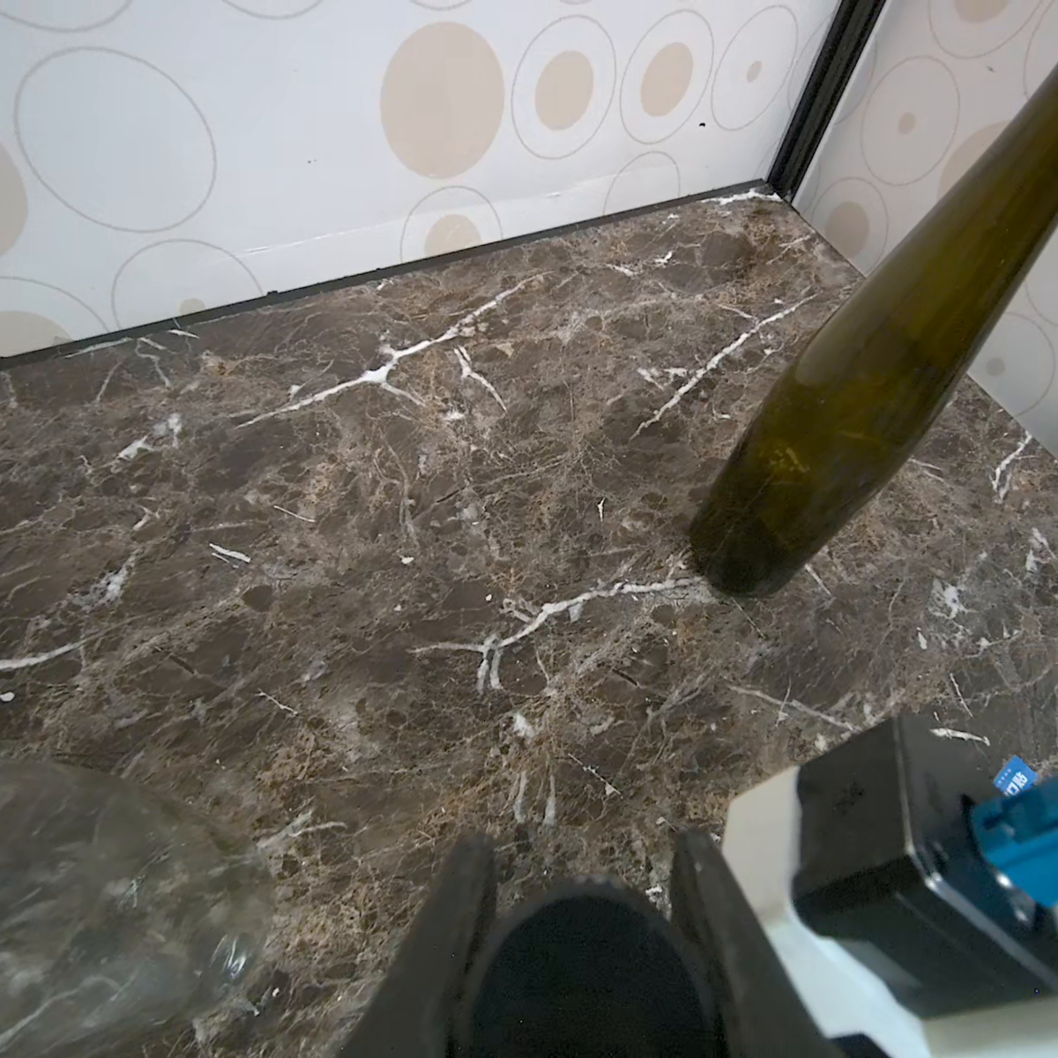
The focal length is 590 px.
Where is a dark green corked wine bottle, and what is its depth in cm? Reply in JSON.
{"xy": [853, 406], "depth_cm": 27.1}
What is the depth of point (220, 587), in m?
0.347
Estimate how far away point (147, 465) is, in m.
0.377
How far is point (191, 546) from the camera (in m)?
0.356
